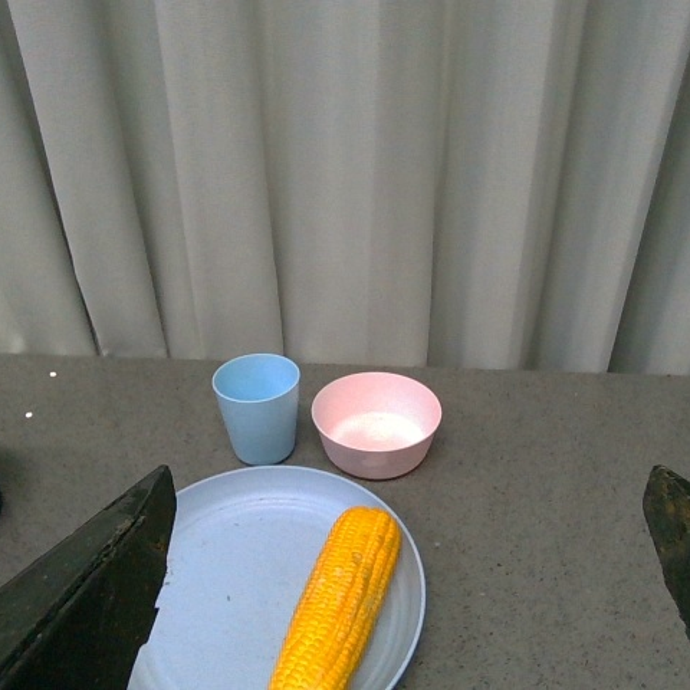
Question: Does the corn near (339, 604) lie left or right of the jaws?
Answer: Left.

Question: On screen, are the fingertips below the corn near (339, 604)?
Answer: No.

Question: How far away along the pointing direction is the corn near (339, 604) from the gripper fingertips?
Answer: Approximately 149mm.

